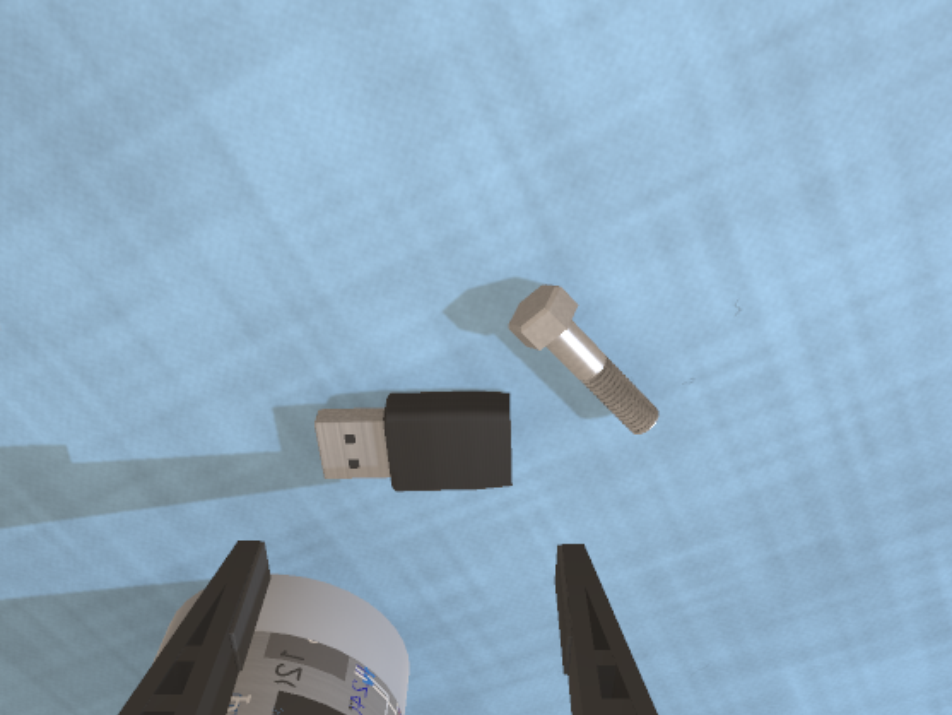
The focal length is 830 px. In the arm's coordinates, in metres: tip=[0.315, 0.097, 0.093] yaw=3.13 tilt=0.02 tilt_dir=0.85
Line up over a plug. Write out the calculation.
Plug: at (421, 440)
Spot straight below the gripper: (423, 469)
Gap right in the image ≈ 0.000 m
Gap up in the image ≈ 0.006 m
Image right, in the arm's axes = (cos(yaw), sin(yaw)) = (cos(3.13), sin(3.13)) = (-1.000, 0.012)
Image up, in the arm's axes = (-sin(yaw), cos(yaw)) = (-0.012, -1.000)
Move = gap right · image right + gap up · image up = 0.000 · (-1.000, 0.012) + 0.006 · (-0.012, -1.000) = (0.000, -0.006) m
Target = tip + move = (0.315, 0.097) + (0.000, -0.006) = (0.315, 0.091) m
Distance to move = √(0.000² + (-0.006)²) = 0.006 m
Lined up before the move (within 0.02 m)? 0.006 < 0.02, so yes
